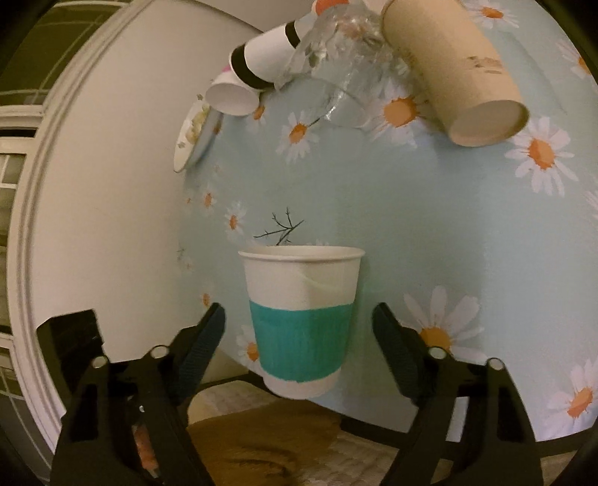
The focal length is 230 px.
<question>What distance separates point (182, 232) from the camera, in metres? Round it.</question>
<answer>0.43m</answer>
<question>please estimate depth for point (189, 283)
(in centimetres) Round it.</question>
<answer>39cm</answer>
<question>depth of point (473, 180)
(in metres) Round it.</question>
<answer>0.10m</answer>
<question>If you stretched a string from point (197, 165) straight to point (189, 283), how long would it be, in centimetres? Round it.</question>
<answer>23cm</answer>
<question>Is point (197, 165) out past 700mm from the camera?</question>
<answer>no</answer>
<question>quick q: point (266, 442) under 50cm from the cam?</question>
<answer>yes</answer>
